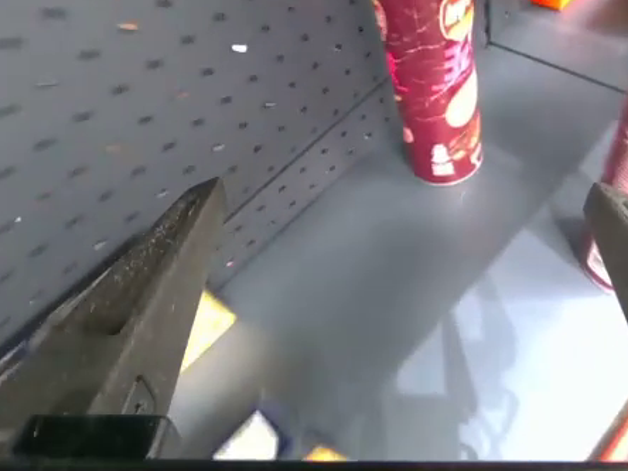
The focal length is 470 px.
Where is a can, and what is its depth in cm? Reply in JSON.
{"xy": [423, 3], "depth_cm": 26.2}
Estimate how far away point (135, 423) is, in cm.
6.6
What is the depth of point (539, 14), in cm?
51.6
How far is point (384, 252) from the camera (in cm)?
37.8
